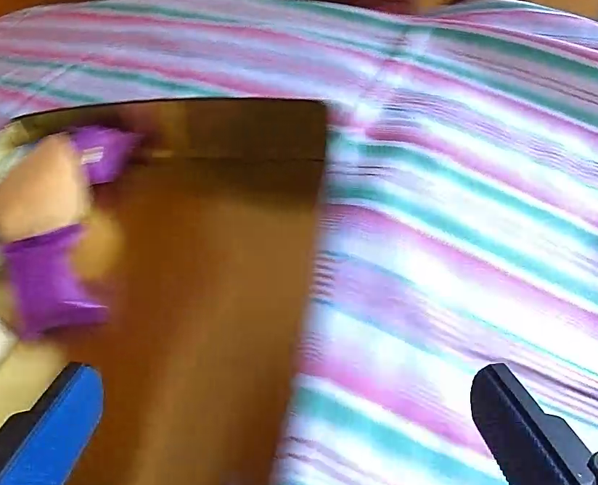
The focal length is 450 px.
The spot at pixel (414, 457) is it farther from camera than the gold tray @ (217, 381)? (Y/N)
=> N
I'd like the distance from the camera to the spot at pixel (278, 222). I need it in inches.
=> approx. 11.0 in
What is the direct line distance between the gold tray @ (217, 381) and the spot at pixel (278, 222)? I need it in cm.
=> approx. 10.7 cm
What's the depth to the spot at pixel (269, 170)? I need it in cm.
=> approx. 30.8 cm
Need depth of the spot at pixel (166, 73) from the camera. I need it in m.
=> approx. 0.406 m
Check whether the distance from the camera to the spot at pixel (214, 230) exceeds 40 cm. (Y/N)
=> N
